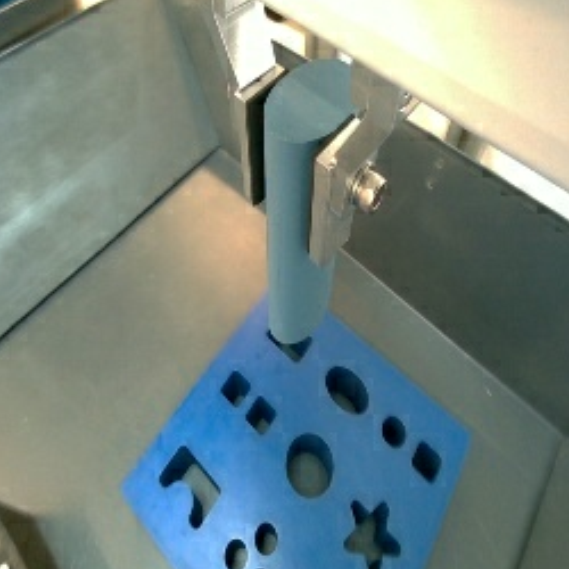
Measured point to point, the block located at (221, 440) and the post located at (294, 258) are 22.1 centimeters apart.
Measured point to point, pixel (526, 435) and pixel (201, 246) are 42.2 centimeters apart.
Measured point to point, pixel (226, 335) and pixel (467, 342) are 28.5 centimeters apart.
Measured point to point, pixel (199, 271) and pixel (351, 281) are 20.2 centimeters apart.
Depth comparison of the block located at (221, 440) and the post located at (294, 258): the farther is the block.
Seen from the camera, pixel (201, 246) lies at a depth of 49.0 centimeters.
